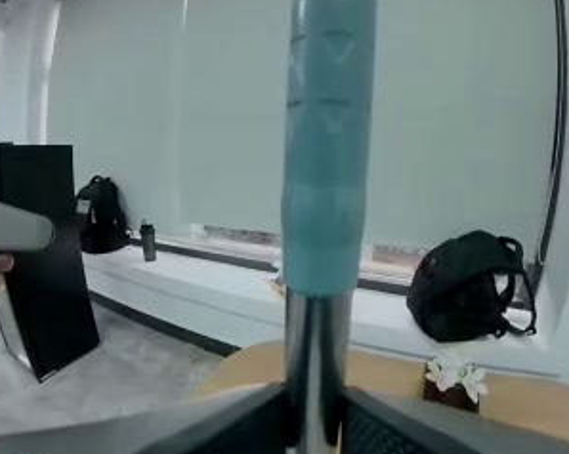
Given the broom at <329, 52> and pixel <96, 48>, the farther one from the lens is pixel <96, 48>.
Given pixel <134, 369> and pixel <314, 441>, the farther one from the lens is pixel <134, 369>.
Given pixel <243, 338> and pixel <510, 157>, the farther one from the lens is pixel <243, 338>.
